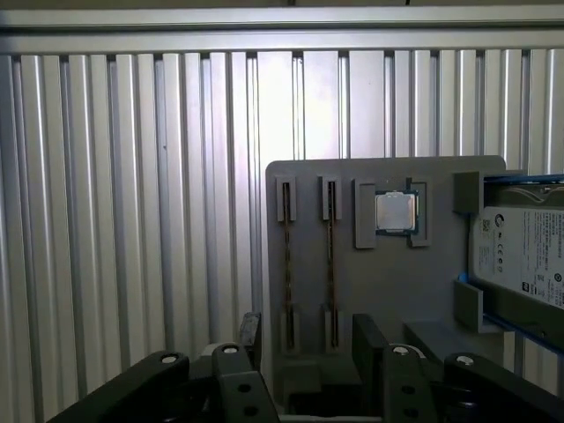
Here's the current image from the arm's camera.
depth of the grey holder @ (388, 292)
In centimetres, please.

29.9 cm.

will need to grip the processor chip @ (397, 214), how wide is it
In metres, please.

0.032 m.

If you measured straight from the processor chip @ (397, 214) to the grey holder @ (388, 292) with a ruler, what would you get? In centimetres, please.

6.8 cm.

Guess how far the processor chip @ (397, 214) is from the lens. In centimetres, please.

28.8 cm.

